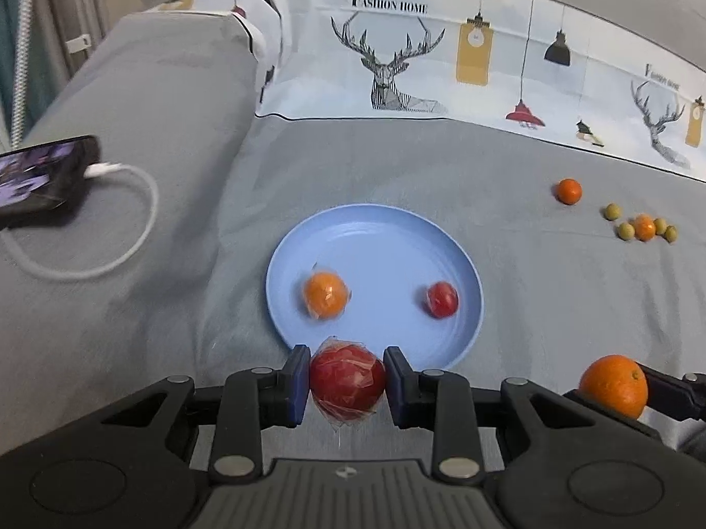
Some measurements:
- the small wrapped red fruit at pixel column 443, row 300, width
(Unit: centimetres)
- 3.1 cm
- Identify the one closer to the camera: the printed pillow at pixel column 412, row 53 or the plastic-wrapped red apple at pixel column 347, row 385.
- The plastic-wrapped red apple
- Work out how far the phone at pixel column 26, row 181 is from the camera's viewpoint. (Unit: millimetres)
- 182 mm
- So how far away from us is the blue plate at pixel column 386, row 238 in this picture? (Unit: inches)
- 15.5 in
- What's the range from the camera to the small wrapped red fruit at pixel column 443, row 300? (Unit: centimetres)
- 33.9 cm
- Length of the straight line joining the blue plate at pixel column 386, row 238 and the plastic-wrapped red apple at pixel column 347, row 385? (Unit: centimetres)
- 28.1 cm
